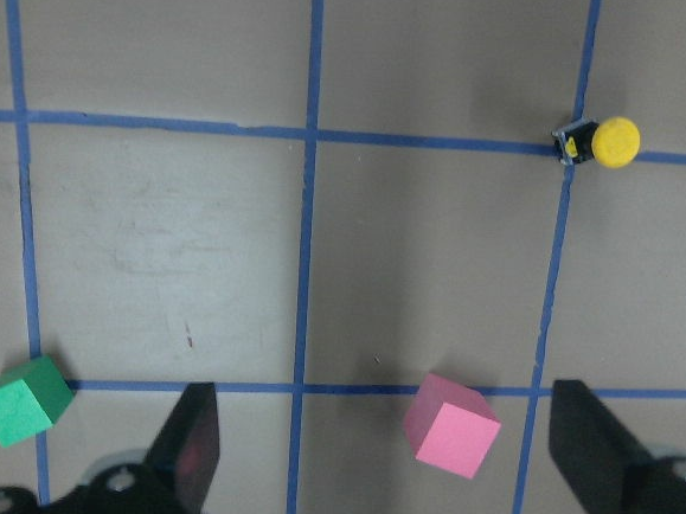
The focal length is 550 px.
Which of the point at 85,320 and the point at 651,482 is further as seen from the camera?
the point at 85,320

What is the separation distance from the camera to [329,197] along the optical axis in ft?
1.613

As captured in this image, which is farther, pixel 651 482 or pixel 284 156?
pixel 284 156

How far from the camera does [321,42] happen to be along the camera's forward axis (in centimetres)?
46.2

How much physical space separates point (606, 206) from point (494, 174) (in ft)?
0.376

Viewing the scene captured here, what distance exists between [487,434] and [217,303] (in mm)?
268

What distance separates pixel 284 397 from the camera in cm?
53.2

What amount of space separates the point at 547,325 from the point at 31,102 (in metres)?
0.501

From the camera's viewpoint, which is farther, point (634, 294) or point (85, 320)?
point (634, 294)

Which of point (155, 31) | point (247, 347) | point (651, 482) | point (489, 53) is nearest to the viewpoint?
point (651, 482)

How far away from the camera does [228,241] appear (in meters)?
0.492

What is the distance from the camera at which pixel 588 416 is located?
12.2cm

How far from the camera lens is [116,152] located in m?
0.465

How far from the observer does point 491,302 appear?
530mm

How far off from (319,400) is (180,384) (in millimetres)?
132

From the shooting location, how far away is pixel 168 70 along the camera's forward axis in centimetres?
45.5

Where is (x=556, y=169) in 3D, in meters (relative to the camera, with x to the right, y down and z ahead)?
(0.195, -0.080, 0.506)

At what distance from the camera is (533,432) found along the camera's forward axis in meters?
0.567

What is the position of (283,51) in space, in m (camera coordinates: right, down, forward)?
(-0.049, -0.171, 0.460)

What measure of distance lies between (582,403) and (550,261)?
1.388ft

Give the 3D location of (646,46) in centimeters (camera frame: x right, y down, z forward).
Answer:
(26.9, -18.7, 48.9)

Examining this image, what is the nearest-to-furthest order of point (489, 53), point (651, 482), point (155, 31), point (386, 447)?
point (651, 482) < point (155, 31) < point (489, 53) < point (386, 447)

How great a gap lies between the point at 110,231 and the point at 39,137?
0.094m
